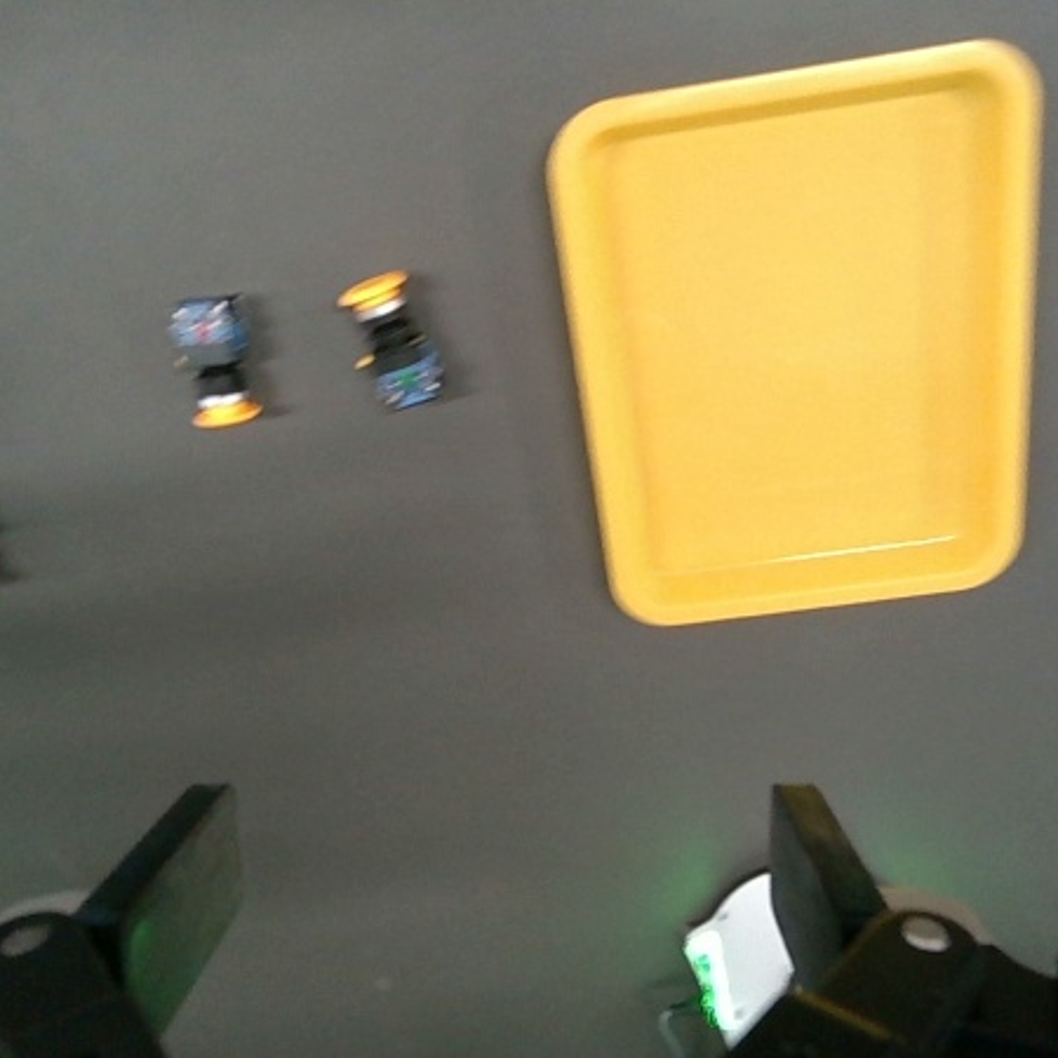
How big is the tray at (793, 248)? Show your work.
True size ≈ 33.2 cm
Edges: (785, 74), (863, 599)
Size in the image = √((863 − 785)² + (599 − 74)²) = 531 px
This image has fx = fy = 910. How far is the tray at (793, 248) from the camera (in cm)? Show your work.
Distance = focal length × true size / size in the image = 910 × 33.2 / 531 = 56.9 cm
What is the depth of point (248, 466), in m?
0.617
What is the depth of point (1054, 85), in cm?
50.5
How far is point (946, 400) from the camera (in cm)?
57.8
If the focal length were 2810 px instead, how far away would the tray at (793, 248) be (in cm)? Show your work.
Distance = focal length × true size / size in the image = 2810 × 33.2 / 531 = 175.7 cm
